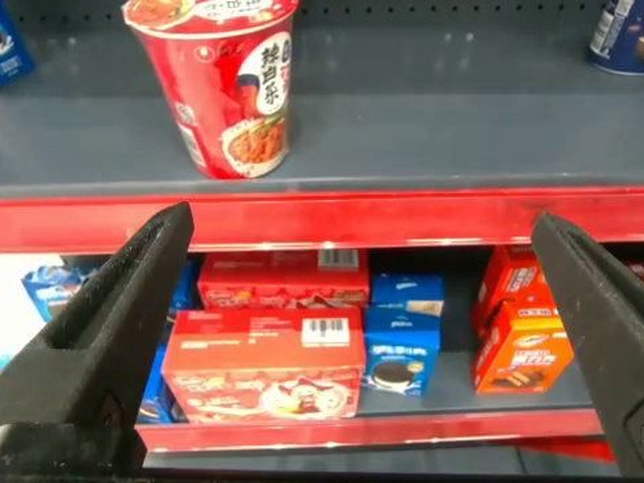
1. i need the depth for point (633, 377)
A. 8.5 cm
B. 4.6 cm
A
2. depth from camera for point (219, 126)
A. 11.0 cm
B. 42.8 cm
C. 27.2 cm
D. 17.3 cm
C
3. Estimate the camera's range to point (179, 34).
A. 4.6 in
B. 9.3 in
B
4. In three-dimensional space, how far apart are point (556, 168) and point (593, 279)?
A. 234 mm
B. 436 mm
A
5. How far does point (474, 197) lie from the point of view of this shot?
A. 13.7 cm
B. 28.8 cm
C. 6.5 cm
B
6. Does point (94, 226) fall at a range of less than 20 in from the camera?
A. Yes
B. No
A
